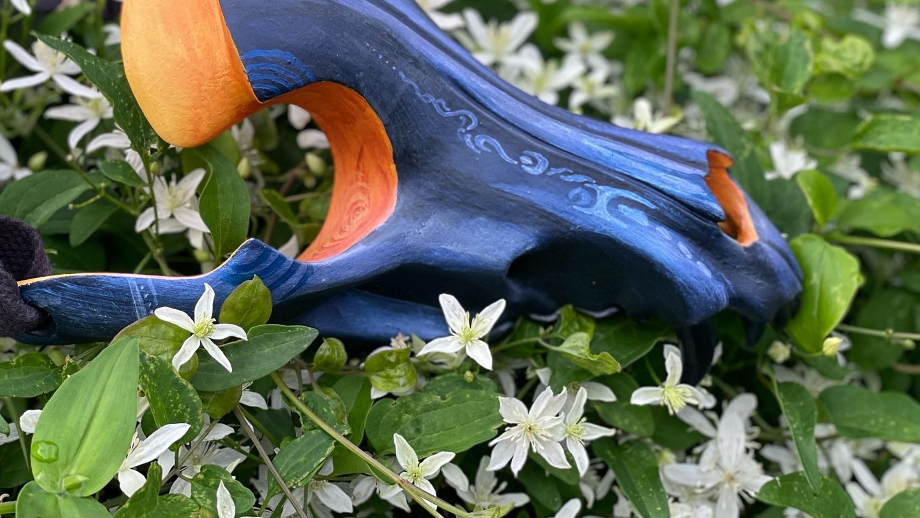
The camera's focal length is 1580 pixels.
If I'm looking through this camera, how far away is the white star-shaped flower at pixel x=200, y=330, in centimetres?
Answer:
about 43.2 centimetres
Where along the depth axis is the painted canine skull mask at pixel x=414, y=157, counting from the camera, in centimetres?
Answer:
about 46.2 centimetres
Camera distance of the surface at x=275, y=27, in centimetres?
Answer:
about 44.3 centimetres
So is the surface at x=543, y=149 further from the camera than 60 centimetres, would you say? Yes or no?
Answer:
no
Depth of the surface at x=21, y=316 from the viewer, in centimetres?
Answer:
about 43.3 centimetres
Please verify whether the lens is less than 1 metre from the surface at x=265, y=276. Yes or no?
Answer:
yes
